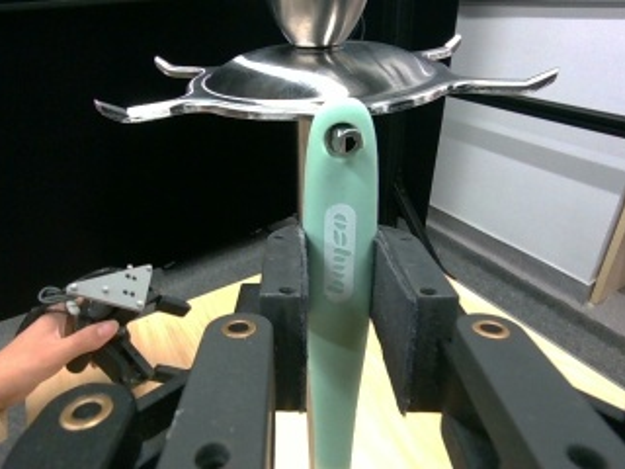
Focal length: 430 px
- measured depth of the handle at 340,294 (mm): 105
- camera-nearest of the surface at 147,337 and the surface at 350,241: surface at 350,241
- the surface at 456,163 z-depth (mm): 1769
